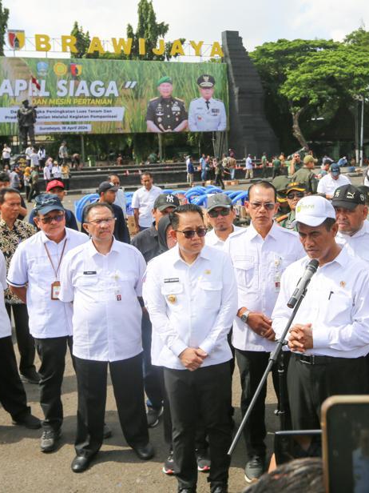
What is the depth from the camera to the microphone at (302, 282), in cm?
331.8
